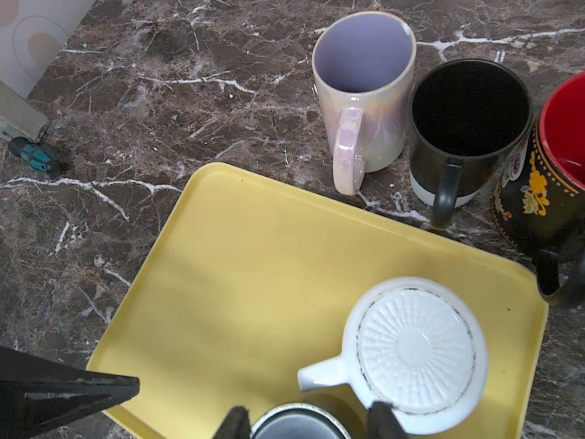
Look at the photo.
Query: An arrow in the image starts at the white mug at <365, 48> and ends at the black mug at <469, 101>. Ignoring vertical movement, which way does it point, left or right?
Result: right
Query: Suppose the white mug at <365, 48> and the black mug at <469, 101> swapped positions. From the camera's view, which side of the white mug at <365, 48> would the black mug at <469, 101> sit on, right or left?
Result: left
